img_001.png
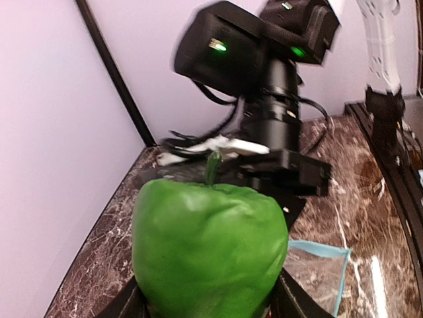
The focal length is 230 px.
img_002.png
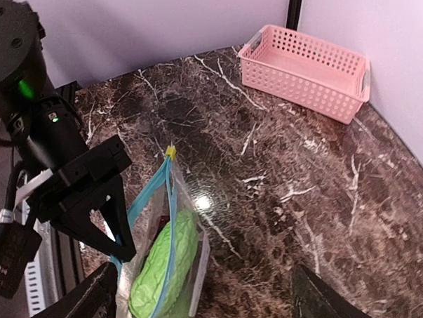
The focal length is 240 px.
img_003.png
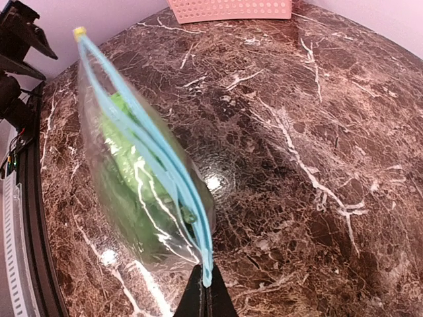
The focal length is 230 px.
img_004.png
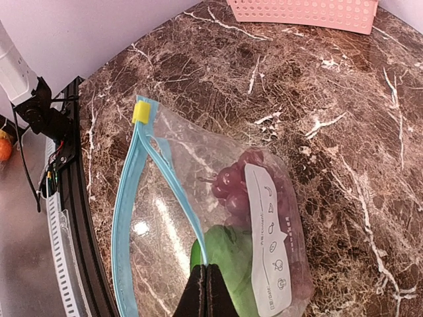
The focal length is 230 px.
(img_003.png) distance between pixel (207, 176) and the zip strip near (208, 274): 17.6 centimeters
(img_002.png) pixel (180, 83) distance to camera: 56.6 centimeters
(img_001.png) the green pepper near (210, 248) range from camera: 7.0 centimeters
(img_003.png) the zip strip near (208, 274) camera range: 8.0 centimeters
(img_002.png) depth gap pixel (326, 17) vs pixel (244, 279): 25.7 centimeters
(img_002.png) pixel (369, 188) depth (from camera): 38.8 centimeters
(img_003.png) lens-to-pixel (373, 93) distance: 25.6 centimeters
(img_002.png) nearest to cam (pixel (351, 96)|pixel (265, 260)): pixel (265, 260)
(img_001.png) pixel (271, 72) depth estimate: 18.9 centimeters
